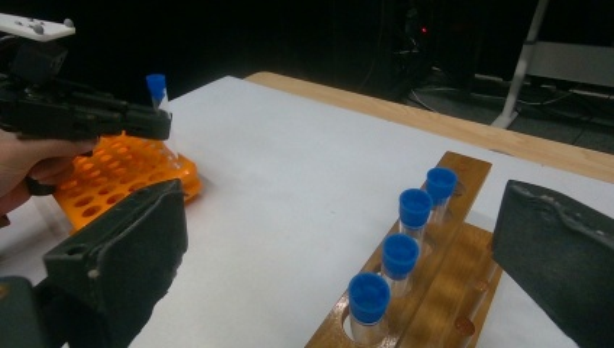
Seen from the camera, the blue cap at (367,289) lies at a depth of 13 cm.
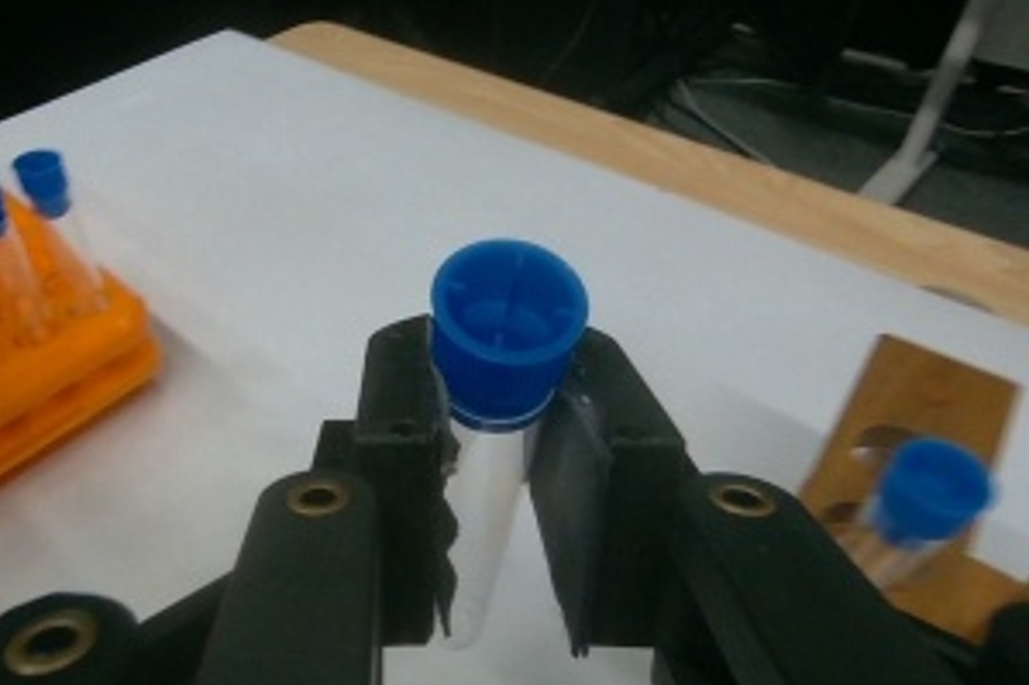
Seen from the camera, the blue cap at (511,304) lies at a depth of 7 cm.
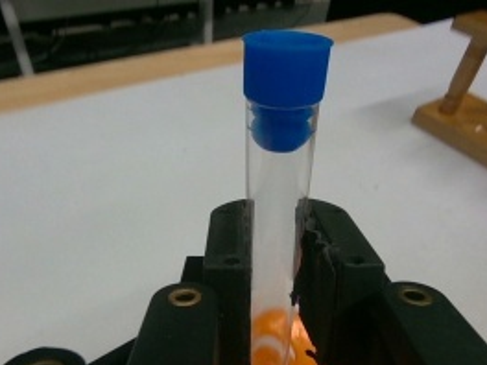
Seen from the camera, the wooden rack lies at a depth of 31 cm.
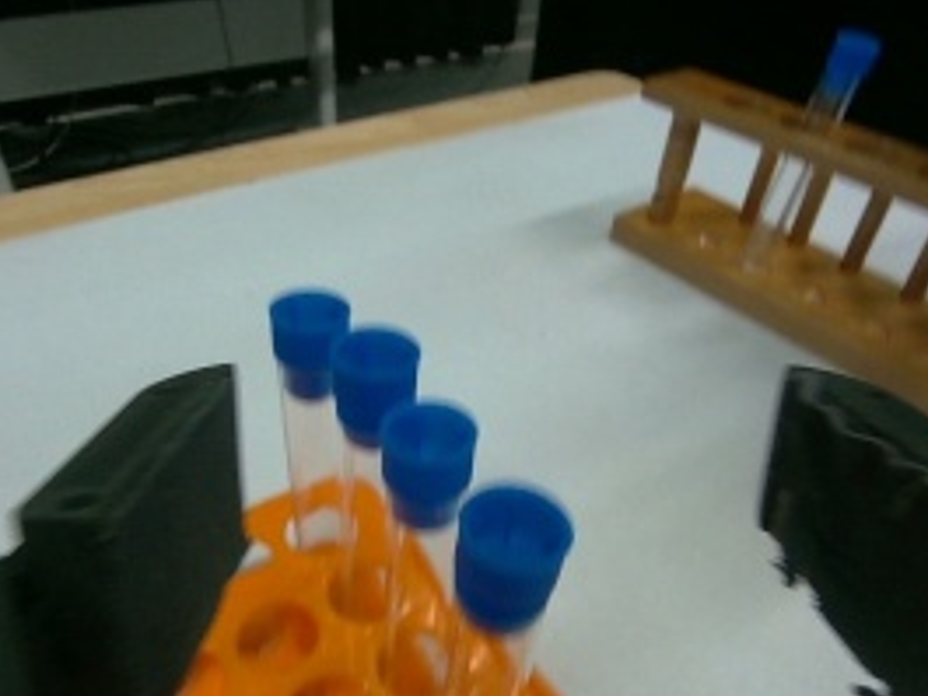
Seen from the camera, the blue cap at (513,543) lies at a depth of 11 cm.
